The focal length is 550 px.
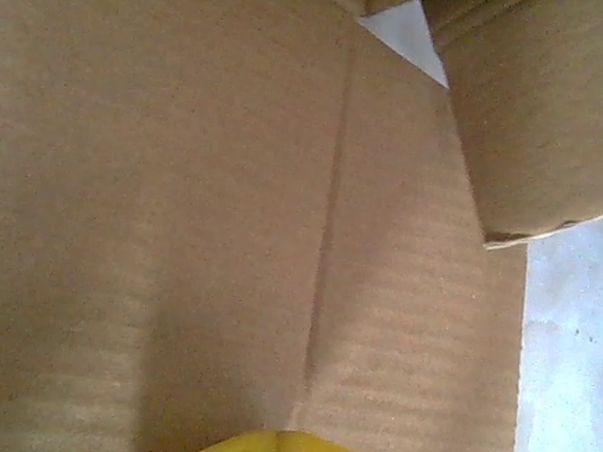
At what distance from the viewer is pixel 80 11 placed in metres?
0.088

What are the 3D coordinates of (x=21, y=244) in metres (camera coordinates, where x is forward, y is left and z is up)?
(0.077, 0.040, -0.003)

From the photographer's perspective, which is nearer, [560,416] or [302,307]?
[302,307]

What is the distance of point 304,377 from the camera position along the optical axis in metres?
0.102

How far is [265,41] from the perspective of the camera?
0.108 metres

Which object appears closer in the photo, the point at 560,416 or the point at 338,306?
the point at 338,306

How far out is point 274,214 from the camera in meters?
0.103

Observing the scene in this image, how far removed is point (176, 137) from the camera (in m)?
0.095

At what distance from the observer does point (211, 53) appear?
102 mm

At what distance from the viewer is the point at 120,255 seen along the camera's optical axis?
85 mm

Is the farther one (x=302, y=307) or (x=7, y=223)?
(x=302, y=307)

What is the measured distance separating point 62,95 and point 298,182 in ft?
0.146

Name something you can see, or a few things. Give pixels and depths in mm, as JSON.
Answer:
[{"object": "cardboard", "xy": [115, 200], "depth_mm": 86}]

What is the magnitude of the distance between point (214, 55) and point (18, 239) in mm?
49

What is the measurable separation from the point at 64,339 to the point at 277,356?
3.8cm

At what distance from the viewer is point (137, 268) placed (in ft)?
0.282

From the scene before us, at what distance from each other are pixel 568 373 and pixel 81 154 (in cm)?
14.4

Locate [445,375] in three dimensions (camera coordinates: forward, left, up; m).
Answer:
(0.124, -0.033, -0.034)
